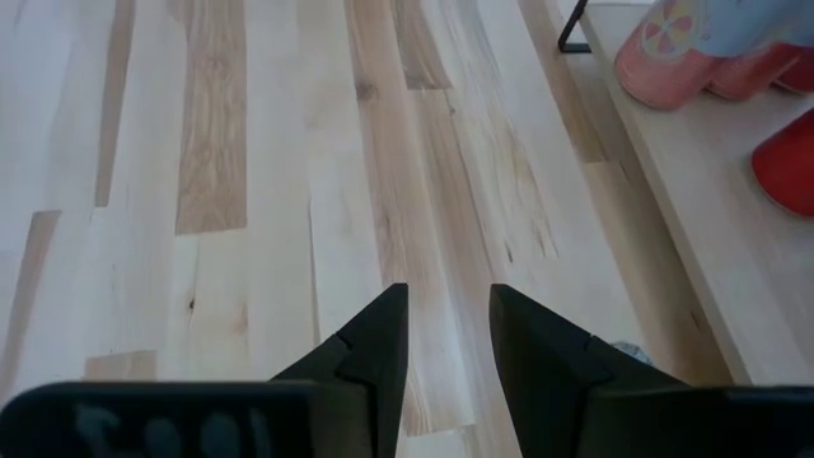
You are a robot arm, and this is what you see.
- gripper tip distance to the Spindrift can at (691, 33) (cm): 26
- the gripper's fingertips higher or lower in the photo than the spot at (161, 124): lower
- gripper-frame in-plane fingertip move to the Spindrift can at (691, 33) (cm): right 16 / up 8
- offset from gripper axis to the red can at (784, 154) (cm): right 24 / up 1
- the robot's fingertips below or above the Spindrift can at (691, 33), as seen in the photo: below
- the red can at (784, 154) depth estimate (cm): 27
